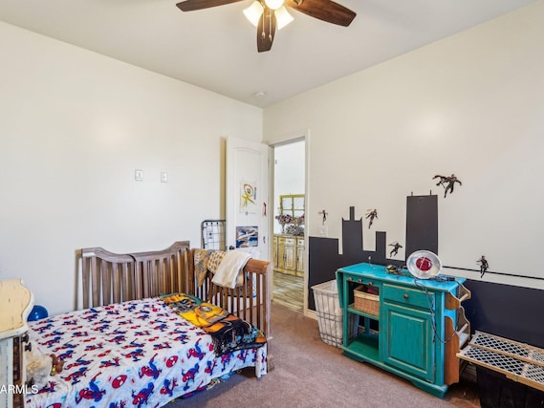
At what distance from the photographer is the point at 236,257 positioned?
246cm

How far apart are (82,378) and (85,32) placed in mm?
2461

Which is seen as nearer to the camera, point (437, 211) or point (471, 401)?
point (471, 401)

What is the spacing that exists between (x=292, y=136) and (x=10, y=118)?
2.64m

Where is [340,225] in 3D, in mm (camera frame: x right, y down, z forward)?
(740, 238, 2996)

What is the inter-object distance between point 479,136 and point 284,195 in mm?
4237

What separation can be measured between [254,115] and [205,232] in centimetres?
175

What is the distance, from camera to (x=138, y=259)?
2735 mm

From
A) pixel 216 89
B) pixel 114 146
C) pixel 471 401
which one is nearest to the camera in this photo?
pixel 471 401

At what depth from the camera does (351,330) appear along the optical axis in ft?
8.32

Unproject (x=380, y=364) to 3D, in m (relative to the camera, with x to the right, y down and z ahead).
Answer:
(0.83, 1.24, 2.15)

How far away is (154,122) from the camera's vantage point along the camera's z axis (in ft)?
9.61

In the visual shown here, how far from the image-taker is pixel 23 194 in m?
2.22

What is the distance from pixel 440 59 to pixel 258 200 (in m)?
2.39

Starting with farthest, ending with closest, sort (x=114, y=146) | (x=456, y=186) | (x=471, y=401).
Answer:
(x=114, y=146)
(x=456, y=186)
(x=471, y=401)

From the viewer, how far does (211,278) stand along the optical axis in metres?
2.73

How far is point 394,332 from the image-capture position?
2.08 m

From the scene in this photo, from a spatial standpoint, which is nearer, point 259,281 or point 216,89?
point 259,281

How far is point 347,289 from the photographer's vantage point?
2.47 m

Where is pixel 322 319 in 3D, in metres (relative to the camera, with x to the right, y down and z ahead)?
(0.48, 1.10, 2.67)

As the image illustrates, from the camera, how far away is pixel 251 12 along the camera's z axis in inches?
70.6

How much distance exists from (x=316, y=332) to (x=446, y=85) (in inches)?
101
